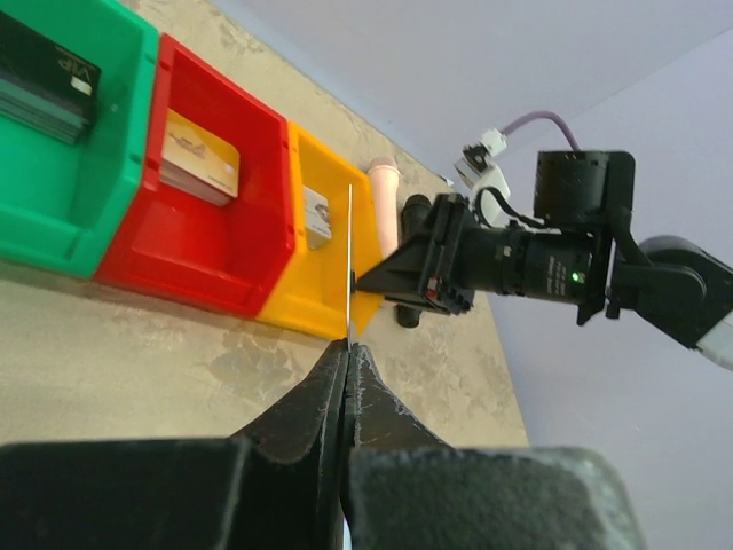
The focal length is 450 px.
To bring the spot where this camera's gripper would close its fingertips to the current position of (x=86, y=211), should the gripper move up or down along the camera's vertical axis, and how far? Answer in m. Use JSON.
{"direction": "up", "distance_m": 0.066}

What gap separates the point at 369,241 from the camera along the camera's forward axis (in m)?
0.468

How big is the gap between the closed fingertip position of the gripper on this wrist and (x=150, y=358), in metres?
0.214

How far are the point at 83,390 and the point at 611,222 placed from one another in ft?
1.211

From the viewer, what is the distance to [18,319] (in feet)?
0.825

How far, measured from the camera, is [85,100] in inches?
11.88

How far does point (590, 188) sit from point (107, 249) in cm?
32.9

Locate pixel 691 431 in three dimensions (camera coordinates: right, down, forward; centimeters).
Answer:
(47.3, 22.8, 65.8)

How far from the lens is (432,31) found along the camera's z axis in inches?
25.50

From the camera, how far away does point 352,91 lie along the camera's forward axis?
708 millimetres

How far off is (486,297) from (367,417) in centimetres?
82.8

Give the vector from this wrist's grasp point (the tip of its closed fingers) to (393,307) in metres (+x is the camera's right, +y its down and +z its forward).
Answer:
(0.034, 0.013, 0.436)

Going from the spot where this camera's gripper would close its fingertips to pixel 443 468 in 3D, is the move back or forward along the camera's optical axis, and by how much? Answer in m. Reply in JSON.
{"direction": "back", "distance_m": 0.116}

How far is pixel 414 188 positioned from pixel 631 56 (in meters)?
0.439

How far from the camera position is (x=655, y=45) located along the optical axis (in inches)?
29.71

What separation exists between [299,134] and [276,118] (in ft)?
0.095

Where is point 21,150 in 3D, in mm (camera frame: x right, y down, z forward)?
(-230, -83, 287)

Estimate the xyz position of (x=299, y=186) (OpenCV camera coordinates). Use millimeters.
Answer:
(-61, -75, 364)

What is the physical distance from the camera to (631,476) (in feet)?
2.260

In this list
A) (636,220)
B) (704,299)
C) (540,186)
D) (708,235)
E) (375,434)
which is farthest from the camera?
(636,220)

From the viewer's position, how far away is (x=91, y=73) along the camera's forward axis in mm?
313

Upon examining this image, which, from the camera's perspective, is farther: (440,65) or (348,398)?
(440,65)

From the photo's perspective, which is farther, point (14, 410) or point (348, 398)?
point (14, 410)

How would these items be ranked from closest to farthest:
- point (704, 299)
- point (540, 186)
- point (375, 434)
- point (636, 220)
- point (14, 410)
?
1. point (375, 434)
2. point (14, 410)
3. point (704, 299)
4. point (540, 186)
5. point (636, 220)

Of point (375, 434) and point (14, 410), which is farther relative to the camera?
point (14, 410)

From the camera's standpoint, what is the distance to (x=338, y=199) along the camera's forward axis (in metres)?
0.476

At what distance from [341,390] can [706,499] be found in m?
0.775
